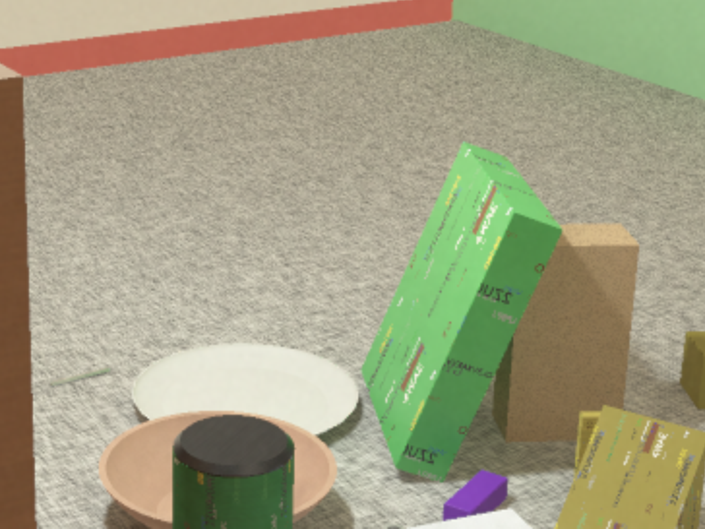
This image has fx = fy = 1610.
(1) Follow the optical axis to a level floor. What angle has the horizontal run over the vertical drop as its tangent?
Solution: 68 deg
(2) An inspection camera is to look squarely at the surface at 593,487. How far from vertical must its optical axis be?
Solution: 37 deg
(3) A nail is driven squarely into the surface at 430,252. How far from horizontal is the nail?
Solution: 21 deg
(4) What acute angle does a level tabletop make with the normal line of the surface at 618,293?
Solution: 0 deg
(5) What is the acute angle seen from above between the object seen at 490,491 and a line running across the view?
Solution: 59 deg
